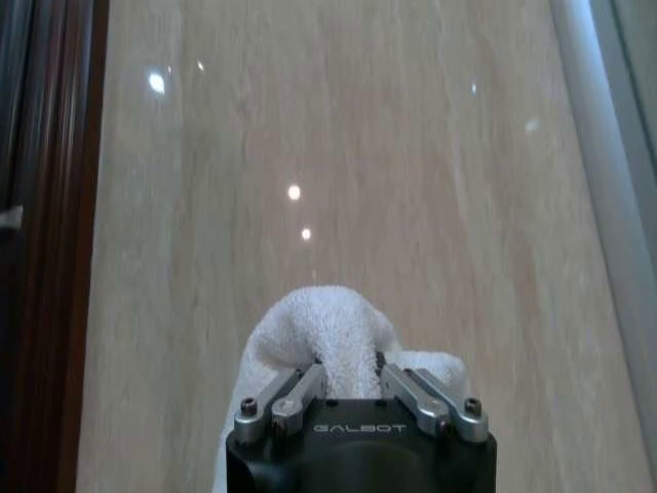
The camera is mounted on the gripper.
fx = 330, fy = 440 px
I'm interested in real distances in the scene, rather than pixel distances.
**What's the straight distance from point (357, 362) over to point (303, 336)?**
41 mm

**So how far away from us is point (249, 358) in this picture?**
228 mm

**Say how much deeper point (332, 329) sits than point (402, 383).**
57 mm

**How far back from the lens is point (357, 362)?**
204 mm

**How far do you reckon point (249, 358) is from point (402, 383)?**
114 mm

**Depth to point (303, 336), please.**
223 mm

